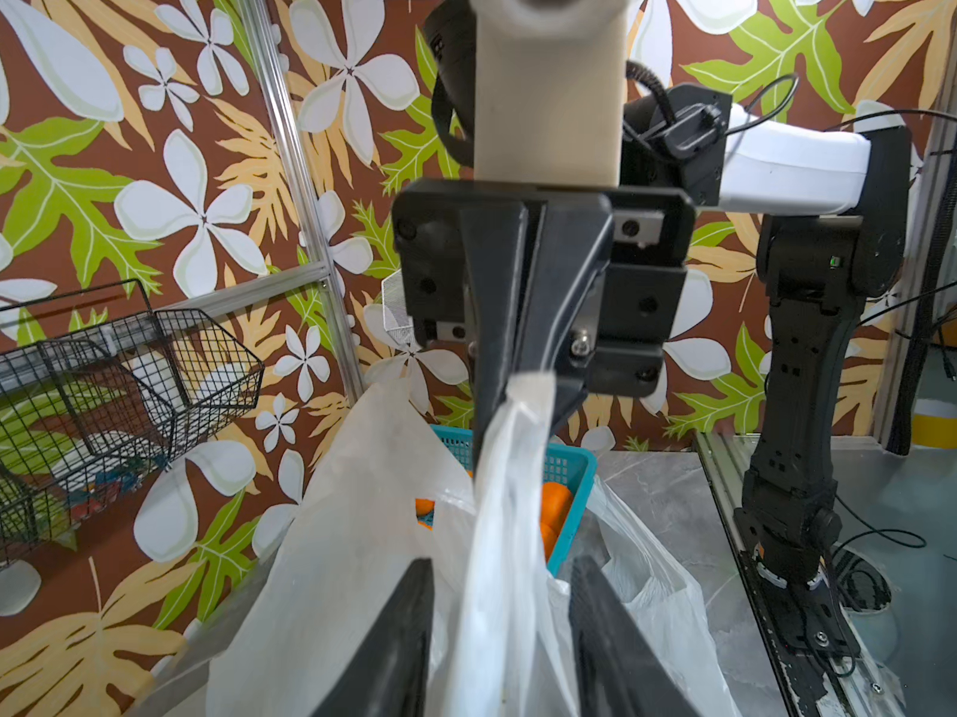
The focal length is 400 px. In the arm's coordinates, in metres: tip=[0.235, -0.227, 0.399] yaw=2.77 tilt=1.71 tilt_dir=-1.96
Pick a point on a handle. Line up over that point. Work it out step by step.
Handle: pixel (505, 496)
Where the gripper would land: (500, 581)
Error right in the picture: about 0.005 m
Error up in the picture: about -0.010 m (measured in the arm's xy plane; from this camera angle, the point appears above the landing spot)
Picture right, in the arm's axes = (cos(yaw), sin(yaw)) = (cos(2.77), sin(2.77)) = (-0.932, 0.363)
Picture up, in the arm's axes = (-sin(yaw), cos(yaw)) = (-0.363, -0.932)
Move = error right * picture right + error up * picture up = 0.005 * (-0.932, 0.363) + (-0.010) * (-0.363, -0.932) = (-0.001, 0.011) m
Goal = tip + move = (0.235, -0.227) + (-0.001, 0.011) = (0.234, -0.216) m
Length of the move = sqrt((-0.001)^2 + 0.011^2) = 0.011 m
Lined up to begin with (within 0.02 m)? 0.011 < 0.02, so yes
